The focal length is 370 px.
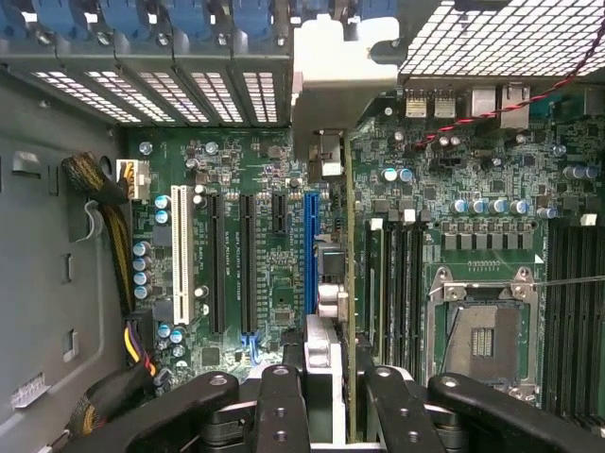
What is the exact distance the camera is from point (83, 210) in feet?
0.63

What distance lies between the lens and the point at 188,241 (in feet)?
0.75

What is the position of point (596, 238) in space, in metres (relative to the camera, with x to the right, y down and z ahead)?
(0.197, 0.005, 0.245)

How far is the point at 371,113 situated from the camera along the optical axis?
0.777 ft

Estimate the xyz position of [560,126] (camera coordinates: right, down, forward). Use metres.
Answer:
(0.173, -0.070, 0.246)

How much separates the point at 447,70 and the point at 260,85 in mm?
105

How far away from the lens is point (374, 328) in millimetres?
245

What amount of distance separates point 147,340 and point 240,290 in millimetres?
64

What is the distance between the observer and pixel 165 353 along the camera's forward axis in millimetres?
242

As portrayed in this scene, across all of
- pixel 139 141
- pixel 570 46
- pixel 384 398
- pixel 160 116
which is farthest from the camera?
pixel 139 141

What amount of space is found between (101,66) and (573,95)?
26.1 cm

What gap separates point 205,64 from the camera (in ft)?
0.45

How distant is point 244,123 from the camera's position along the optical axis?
0.753ft

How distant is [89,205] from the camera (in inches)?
7.44

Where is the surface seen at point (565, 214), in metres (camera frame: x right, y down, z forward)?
(0.178, -0.011, 0.248)

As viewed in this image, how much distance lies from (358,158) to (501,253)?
0.12m

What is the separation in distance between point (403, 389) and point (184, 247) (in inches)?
6.51

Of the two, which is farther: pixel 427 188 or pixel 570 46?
pixel 427 188

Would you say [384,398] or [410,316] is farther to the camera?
[410,316]

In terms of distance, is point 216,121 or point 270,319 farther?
point 270,319

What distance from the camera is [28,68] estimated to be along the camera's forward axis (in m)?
0.14

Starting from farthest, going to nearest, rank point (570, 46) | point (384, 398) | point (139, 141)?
1. point (139, 141)
2. point (570, 46)
3. point (384, 398)
